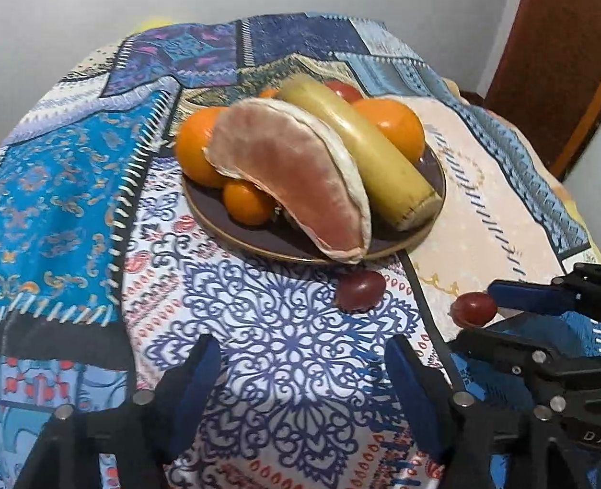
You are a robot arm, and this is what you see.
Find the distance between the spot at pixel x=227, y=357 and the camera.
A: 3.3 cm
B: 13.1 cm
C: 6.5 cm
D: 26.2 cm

B

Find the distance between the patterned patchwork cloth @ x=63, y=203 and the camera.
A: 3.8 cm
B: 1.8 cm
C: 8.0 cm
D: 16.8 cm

D

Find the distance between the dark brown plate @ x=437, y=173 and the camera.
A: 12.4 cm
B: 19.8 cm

B

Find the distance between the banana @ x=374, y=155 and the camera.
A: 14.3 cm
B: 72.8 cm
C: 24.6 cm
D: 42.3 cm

A

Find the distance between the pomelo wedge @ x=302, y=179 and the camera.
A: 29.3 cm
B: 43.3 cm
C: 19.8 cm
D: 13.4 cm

D

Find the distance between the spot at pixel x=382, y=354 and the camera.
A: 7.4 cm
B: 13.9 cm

B

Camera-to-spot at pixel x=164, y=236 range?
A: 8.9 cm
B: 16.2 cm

B

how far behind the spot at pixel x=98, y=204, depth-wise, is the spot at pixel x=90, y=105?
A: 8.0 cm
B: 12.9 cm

A

